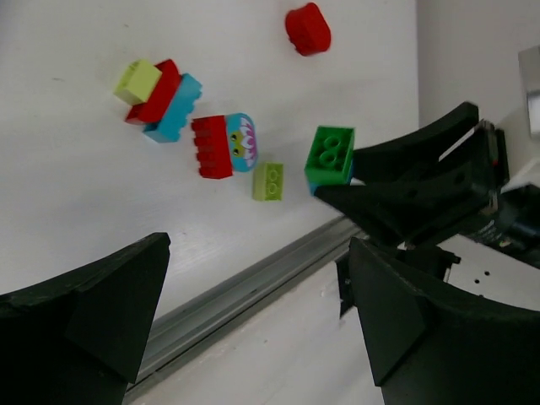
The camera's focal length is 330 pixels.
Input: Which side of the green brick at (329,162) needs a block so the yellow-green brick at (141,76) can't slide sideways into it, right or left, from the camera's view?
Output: left
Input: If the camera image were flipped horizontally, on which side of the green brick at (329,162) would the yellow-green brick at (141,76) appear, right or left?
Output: right
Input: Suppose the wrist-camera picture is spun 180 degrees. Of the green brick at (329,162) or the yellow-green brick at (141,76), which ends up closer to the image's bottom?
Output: the yellow-green brick
